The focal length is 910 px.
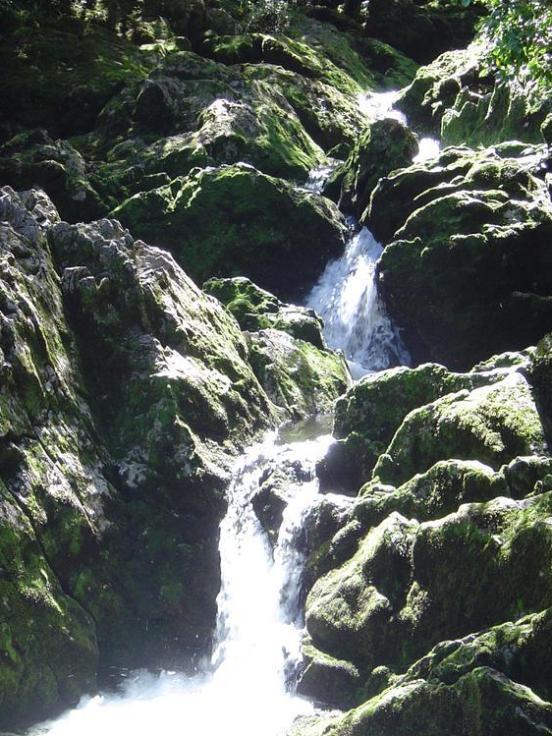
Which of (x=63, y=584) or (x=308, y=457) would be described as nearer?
(x=63, y=584)

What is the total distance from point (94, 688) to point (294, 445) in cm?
511

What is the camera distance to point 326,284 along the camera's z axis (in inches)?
866

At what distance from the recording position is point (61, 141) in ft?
78.0

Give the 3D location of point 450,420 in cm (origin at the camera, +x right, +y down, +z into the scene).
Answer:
(223, 67, 1165)

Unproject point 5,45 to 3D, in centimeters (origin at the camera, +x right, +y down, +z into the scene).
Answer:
(-943, -1123, 3135)

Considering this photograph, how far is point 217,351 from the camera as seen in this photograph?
16.2m

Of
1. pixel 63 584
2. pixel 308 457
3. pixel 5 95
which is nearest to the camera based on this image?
pixel 63 584

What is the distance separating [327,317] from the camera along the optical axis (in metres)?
21.4

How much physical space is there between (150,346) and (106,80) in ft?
58.4

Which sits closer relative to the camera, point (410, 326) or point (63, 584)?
point (63, 584)

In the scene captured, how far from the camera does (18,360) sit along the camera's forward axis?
12.3 metres

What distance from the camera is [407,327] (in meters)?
18.8

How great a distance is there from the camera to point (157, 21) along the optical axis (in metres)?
36.0

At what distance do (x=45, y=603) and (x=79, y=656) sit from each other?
32.9 inches

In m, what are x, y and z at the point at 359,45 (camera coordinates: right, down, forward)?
(3.73, -14.29, 39.92)

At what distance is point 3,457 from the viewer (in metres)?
11.5

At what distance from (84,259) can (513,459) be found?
26.3 ft

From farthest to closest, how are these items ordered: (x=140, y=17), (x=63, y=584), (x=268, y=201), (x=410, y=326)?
1. (x=140, y=17)
2. (x=268, y=201)
3. (x=410, y=326)
4. (x=63, y=584)

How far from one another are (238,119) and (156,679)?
17512mm

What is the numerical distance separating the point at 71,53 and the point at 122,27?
4.71 meters

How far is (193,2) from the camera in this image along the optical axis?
120 ft
